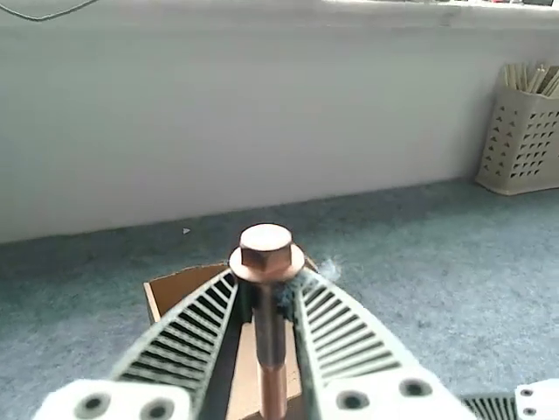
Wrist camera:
The copper bolt seen at (266,248) lies at roughly 12cm from the camera.
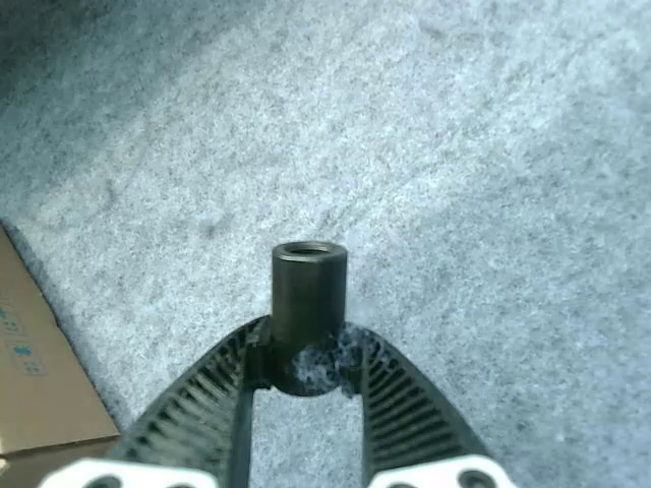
Pixel (363,170) lies at roughly 19cm from the camera.
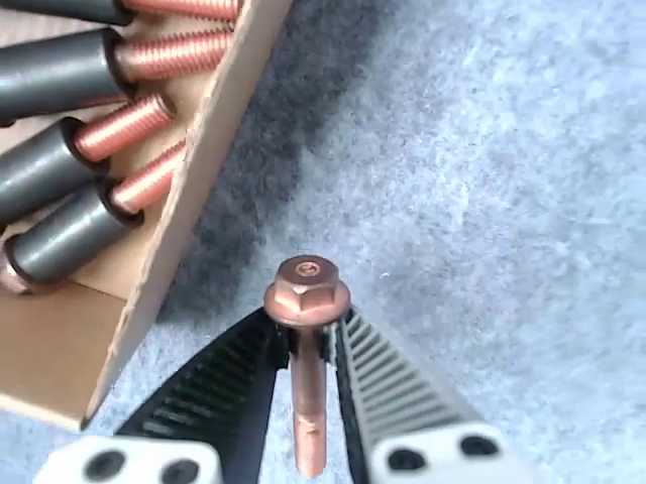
The copper bolt seen at (307,294) lies at roughly 11cm from the camera.
